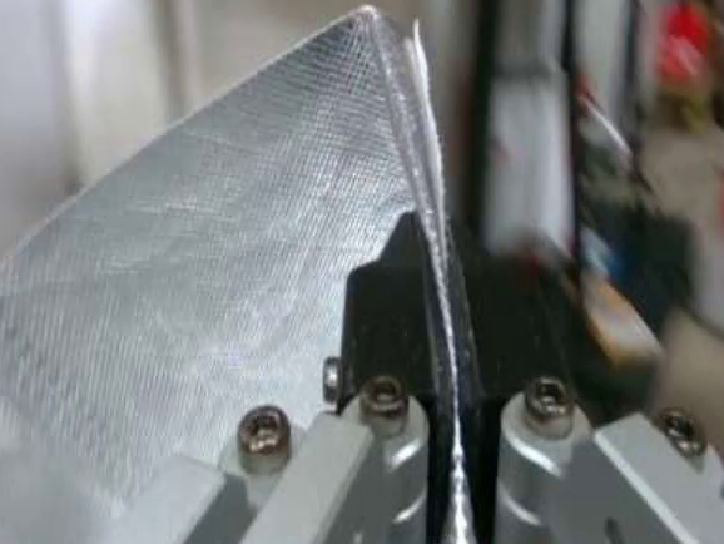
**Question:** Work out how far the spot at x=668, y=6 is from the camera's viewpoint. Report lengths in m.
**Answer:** 2.260 m

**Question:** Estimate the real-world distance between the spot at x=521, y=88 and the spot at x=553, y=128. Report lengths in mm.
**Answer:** 79 mm

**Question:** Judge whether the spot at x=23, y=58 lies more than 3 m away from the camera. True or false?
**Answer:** false

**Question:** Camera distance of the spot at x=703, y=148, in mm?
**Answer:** 2150 mm

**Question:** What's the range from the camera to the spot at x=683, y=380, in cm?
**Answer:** 111.6 cm

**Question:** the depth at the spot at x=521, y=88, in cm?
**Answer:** 109.5 cm

